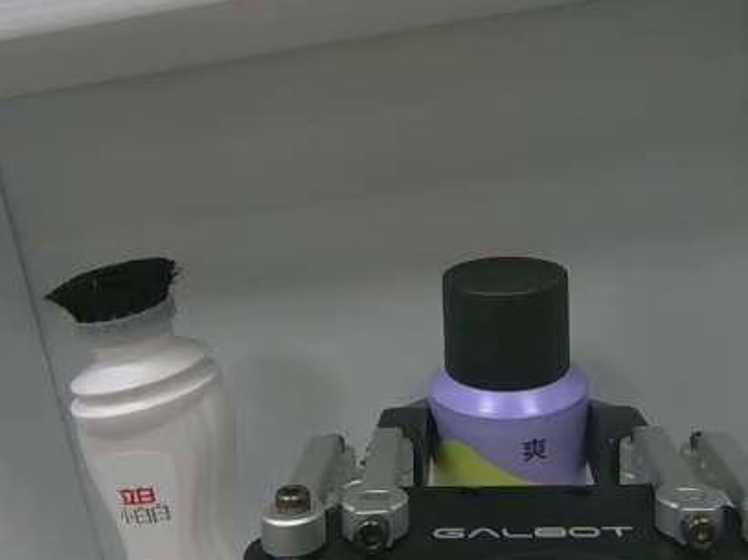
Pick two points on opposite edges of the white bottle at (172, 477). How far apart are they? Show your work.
True size ≈ 3.5 cm
Opposite edges: (100, 494), (232, 464)
Size in pixels = √((232 − 100)² + (494 − 464)²) = 135 px
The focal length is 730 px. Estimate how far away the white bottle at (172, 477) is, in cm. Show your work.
Depth = focal length × true size / size in pixels = 730 × 3.5 / 135 = 18.9 cm
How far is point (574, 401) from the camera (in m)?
0.195
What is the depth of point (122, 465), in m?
0.190
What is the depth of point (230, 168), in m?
0.253
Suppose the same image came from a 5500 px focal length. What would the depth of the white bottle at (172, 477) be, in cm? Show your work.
Depth = focal length × true size / size in pixels = 5500 × 3.5 / 135 = 142.6 cm
